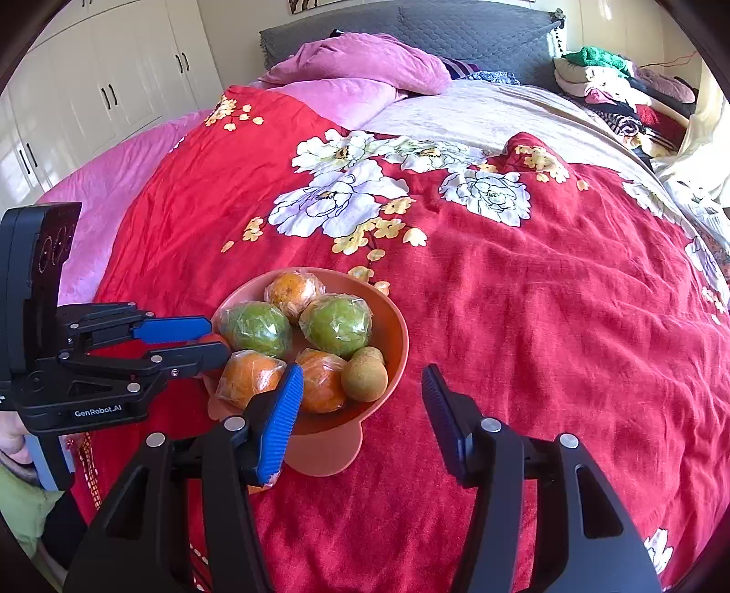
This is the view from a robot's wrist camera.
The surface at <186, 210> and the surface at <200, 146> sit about 0.102 meters from each other.
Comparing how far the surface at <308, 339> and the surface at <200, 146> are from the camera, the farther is the surface at <200, 146>.
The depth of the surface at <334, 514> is 0.118 meters.
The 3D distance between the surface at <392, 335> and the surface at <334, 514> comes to 0.115 meters.
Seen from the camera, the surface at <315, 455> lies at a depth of 0.128 meters.
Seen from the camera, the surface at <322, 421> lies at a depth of 0.146 meters.
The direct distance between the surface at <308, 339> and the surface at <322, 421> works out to 0.056 meters.
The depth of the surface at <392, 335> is 0.175 meters.
